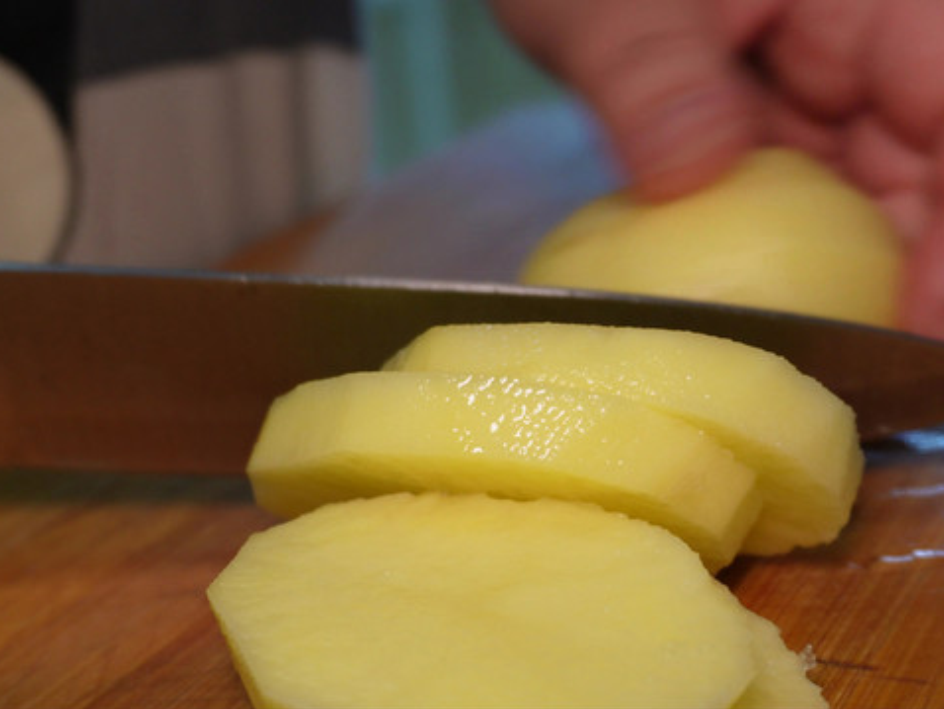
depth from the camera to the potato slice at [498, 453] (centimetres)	22.7
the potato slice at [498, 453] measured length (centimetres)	6.2
